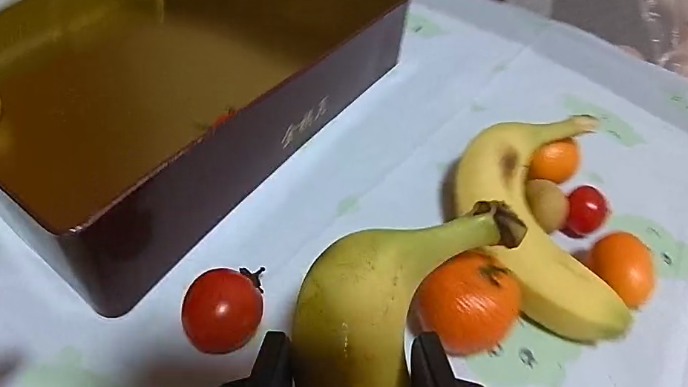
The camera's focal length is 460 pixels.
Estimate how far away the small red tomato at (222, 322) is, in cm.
16.2
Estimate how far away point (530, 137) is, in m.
0.214
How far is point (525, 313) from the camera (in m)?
0.185
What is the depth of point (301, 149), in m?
0.243
